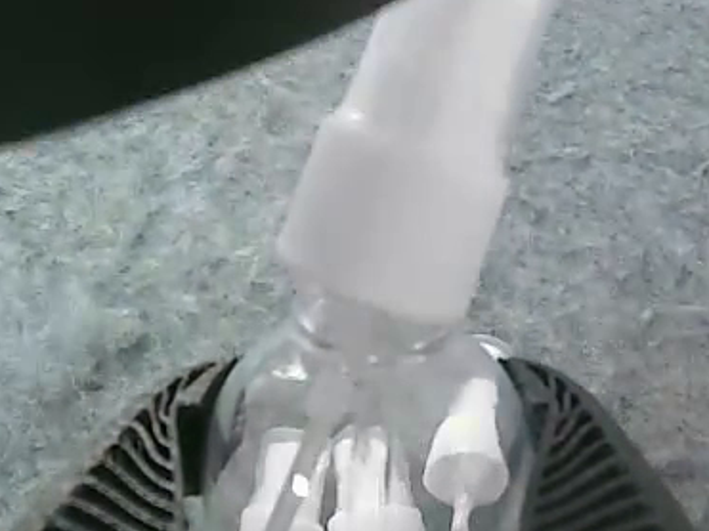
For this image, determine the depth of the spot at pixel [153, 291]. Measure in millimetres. 270 mm
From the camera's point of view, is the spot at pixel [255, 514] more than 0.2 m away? no
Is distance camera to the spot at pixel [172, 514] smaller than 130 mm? yes
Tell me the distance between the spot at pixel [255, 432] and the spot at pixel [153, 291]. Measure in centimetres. 16.8 cm
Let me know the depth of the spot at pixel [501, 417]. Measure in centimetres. 11.0 cm
